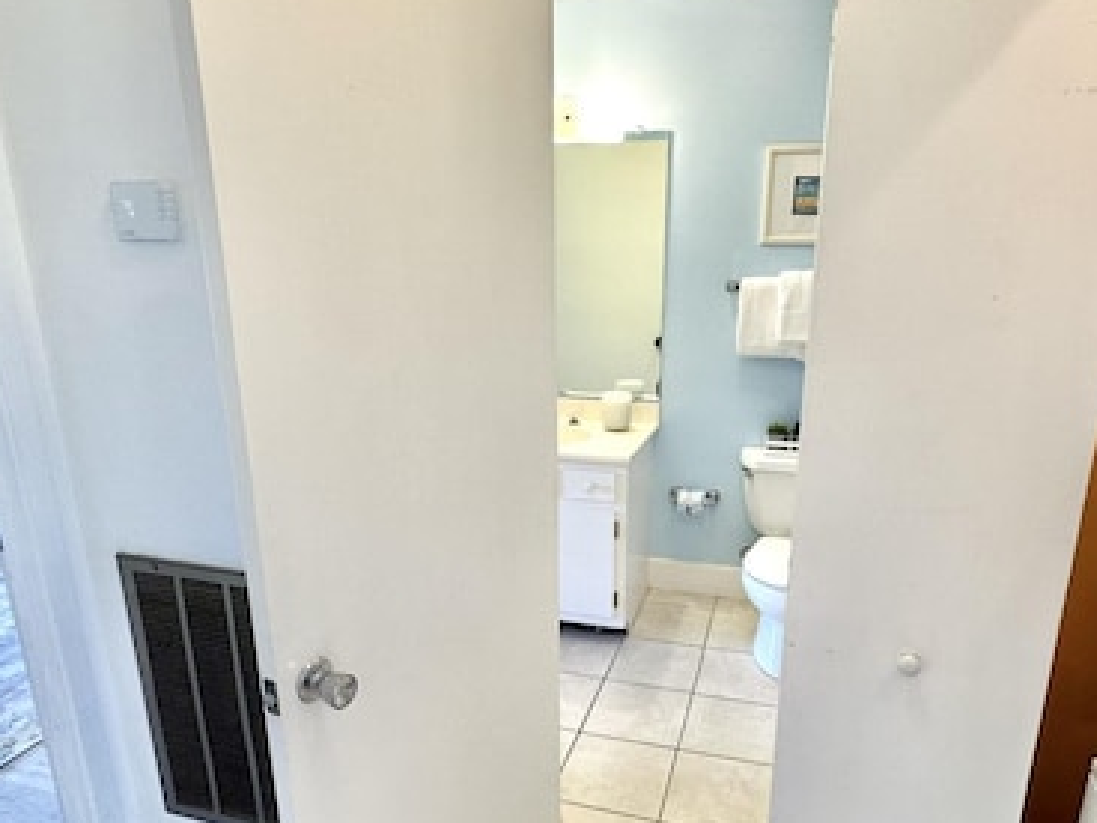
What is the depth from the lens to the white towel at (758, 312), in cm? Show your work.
Opposite edges: (758, 276), (759, 358)
Physical span across the view ≈ 29.0 cm
Span in pixels = sqrt((759 - 758)^2 + (358 - 276)^2) = 82 px
Focal length ≈ 760 px
Distance from the camera = focal length * physical span / span in pixels = 760 * 29.0 / 82 = 268.8 cm
